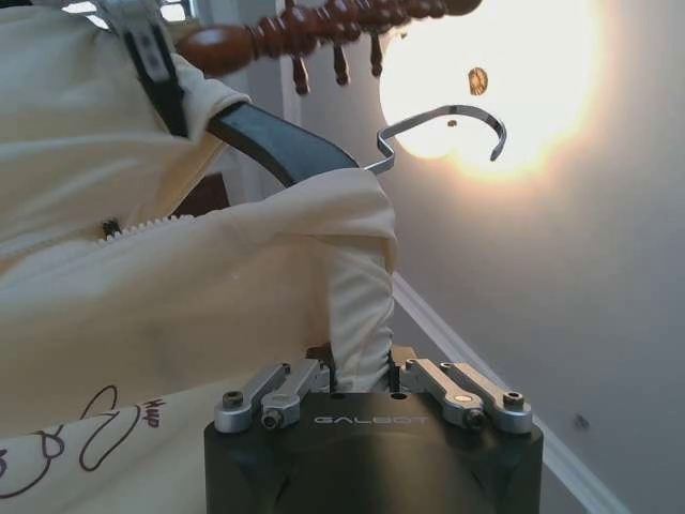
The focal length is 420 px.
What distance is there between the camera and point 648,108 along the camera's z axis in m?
1.07

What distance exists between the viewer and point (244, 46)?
0.73 m

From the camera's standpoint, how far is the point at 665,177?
109.6cm

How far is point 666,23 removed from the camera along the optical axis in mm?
995

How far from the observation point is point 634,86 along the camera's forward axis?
1084 millimetres
